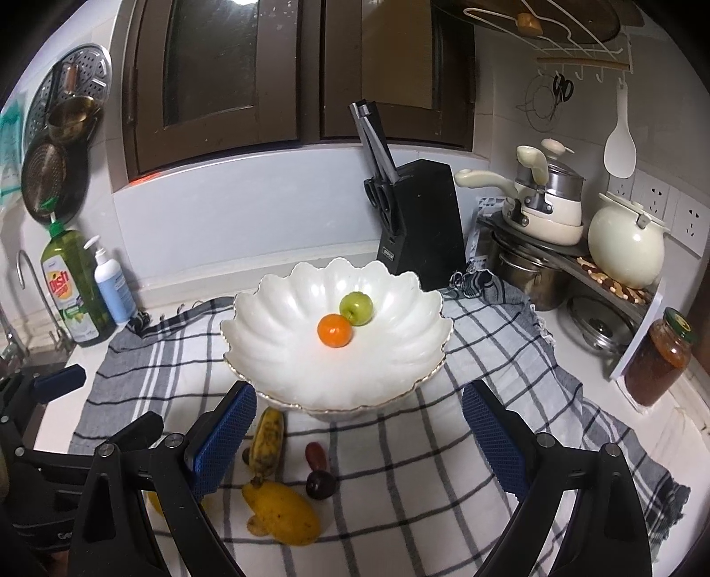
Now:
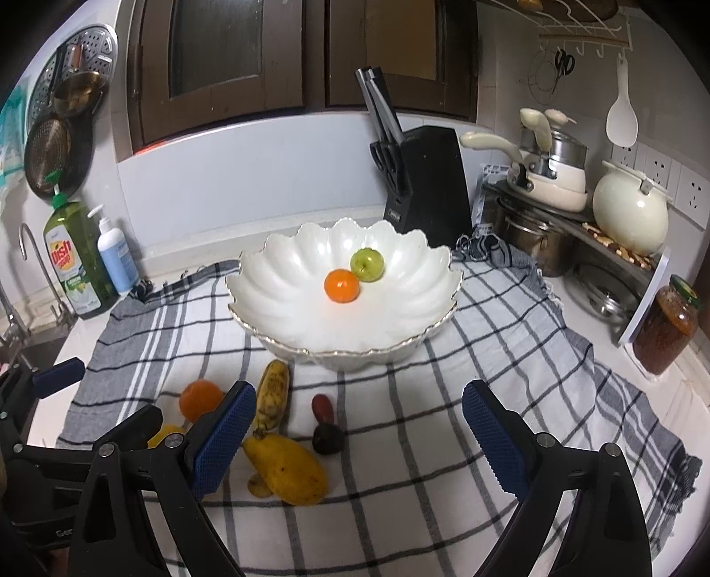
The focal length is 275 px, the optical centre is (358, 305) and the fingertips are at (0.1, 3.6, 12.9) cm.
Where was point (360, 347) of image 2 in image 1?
[351, 398]
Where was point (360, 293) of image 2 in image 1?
[353, 337]
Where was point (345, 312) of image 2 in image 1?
[338, 358]
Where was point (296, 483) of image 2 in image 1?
[291, 528]
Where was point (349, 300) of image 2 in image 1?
[342, 345]
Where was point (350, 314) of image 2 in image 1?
[342, 359]
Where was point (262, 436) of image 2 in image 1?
[259, 484]
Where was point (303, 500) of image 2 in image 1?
[298, 542]
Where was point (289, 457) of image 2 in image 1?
[284, 504]
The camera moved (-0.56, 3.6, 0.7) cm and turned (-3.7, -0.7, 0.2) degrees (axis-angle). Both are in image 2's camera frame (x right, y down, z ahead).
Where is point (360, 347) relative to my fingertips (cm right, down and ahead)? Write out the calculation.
Match in image 1: (351, 398)
Lens distortion: too large to triangulate
Estimated depth ~ 30.0 cm
Right of the camera = (x - centre x) * depth / focal length = (360 - 358) * 30.0 / 275 = 0.2 cm
Down from the camera = (y - centre y) * depth / focal length = (347 - 305) * 30.0 / 275 = 4.6 cm
Offset = (right, down, depth) - fingertips = (0.2, 4.6, 30.0) - (0.1, 3.6, 12.9) = (0.1, 1.0, 17.1) cm
Is that point where the fingertips would close? no
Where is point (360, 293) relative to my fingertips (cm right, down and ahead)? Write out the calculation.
Match in image 1: (353, 337)
Lens distortion: small
Corrected for the turn = (353, 337) rotated by (3.7, 0.7, -0.2) degrees = (356, 319)
Parallax in y = 319 - 293 = 26 px
Pixels from centre = 319 - 305 = 14 px
Depth = (focal length * move down - pixels from centre * move ahead) / parallax = (275 * 3.6 - 14 * 0.7) / 26 = (990 - 9.8) / 26 = 980.2 / 26 = 37.7 cm
Right of the camera = (x - centre x) * depth / focal length = (360 - 358) * 37.7 / 275 = 0.3 cm
Down from the camera = (y - centre y) * depth / focal length = (293 - 305) * 37.7 / 275 = -1.6 cm
Offset = (right, down, depth) - fingertips = (0.3, -1.6, 37.7) - (0.1, 3.6, 12.9) = (0.2, -5.2, 24.8) cm
Is that point where the fingertips would close? no
